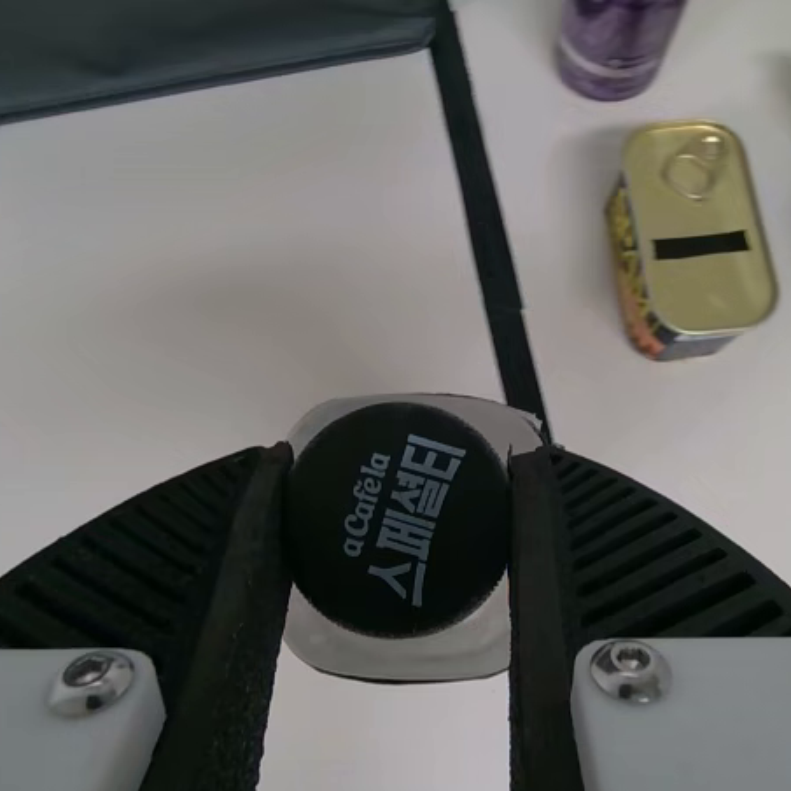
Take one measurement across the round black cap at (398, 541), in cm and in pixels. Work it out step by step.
Physical span ≈ 3.7 cm
Edges: (398, 403), (398, 636)
Apparent span = 636 - 403 = 233 px
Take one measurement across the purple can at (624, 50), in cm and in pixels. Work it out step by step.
Physical span ≈ 5.2 cm
Edges: (559, 50), (665, 50)
Apparent span = 665 - 559 = 106 px
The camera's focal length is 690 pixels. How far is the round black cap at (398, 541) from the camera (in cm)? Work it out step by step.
Depth = focal length * physical span / apparent span = 690 * 3.7 / 233 = 11.0 cm
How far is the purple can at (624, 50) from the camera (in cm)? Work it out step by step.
Depth = focal length * physical span / apparent span = 690 * 5.2 / 106 = 33.8 cm
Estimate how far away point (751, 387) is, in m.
0.330
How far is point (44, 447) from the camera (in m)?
0.327
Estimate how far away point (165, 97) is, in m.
0.366
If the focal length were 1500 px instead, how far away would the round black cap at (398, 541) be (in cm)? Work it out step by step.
Depth = focal length * physical span / apparent span = 1500 * 3.7 / 233 = 23.8 cm
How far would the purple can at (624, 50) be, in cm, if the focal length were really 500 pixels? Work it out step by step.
Depth = focal length * physical span / apparent span = 500 * 5.2 / 106 = 24.5 cm
